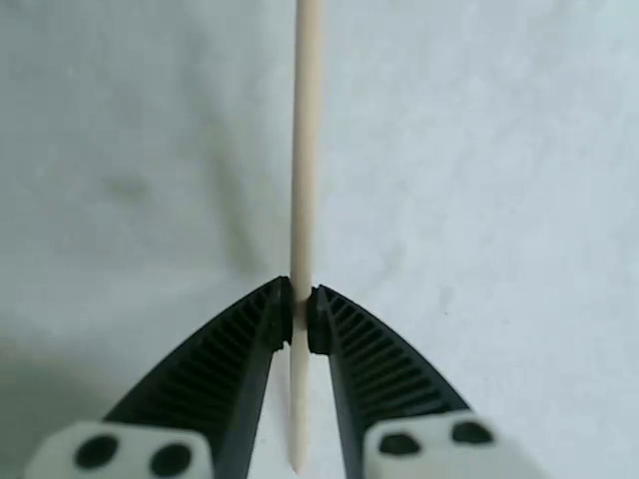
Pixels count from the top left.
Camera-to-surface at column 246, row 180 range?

14.6 centimetres

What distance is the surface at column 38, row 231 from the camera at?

13.8 centimetres

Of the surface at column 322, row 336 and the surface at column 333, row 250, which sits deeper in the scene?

the surface at column 333, row 250

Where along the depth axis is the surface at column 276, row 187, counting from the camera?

14.8 centimetres

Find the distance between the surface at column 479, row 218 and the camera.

16.6 centimetres

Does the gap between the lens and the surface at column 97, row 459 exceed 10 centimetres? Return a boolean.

false

